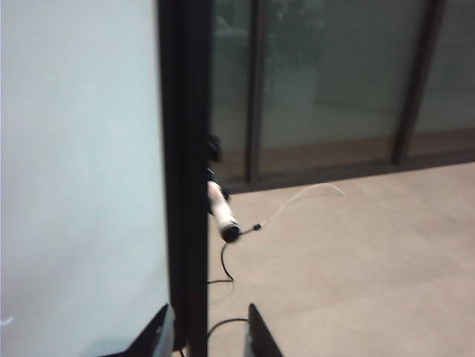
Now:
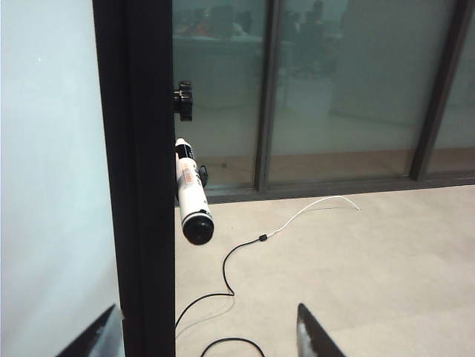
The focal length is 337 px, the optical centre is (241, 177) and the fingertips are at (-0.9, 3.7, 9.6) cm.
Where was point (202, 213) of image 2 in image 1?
[231, 223]
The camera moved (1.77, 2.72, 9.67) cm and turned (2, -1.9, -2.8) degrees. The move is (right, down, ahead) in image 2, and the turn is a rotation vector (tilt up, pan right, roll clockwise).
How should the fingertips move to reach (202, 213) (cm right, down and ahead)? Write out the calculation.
In image 1: (231, 223)
Lens distortion: small
Without the rotation = (231, 223) rotated by (-2, 1.9, 2.8) degrees = (240, 235)
Shift in x = 240 - 202 = 38 px
Pixels from centre = 240 - 241 = -1 px
Depth = (focal length · move right - pixels from centre · move ahead) / shift = (337 · 1.77 - (-1) · 9.67) / 38 = (596.49 - (-9.67)) / 38 = 606.16 / 38 = 16.0 cm
Right of the camera = (x - centre x) · depth / focal length = (202 - 241) · 16.0 / 337 = -1.9 cm
Down from the camera = (y - centre y) · depth / focal length = (213 - 177) · 16.0 / 337 = 1.7 cm
Offset = (right, down, depth) - fingertips = (-1.9, 1.7, 16.0) - (-0.9, 3.7, 9.6) = (-1.0, -2.0, 6.4) cm
Between the fingers? no
